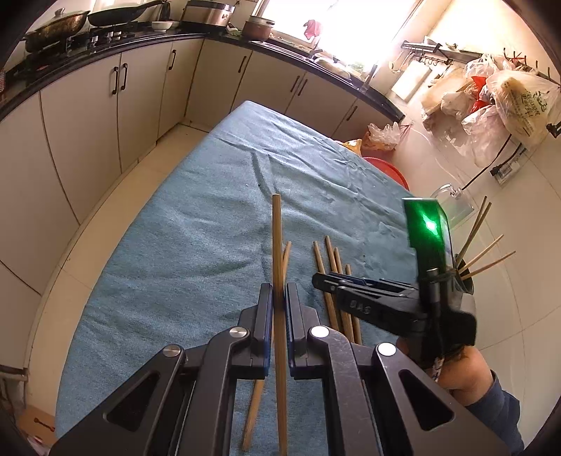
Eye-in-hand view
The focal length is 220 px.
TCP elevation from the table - 0.09 m
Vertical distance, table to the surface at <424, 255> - 0.14 m
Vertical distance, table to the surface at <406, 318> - 0.12 m
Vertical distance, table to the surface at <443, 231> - 0.16 m
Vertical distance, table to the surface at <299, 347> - 0.13 m
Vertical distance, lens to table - 0.20 m
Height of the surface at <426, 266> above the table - 0.14 m
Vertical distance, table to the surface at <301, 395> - 0.00 m
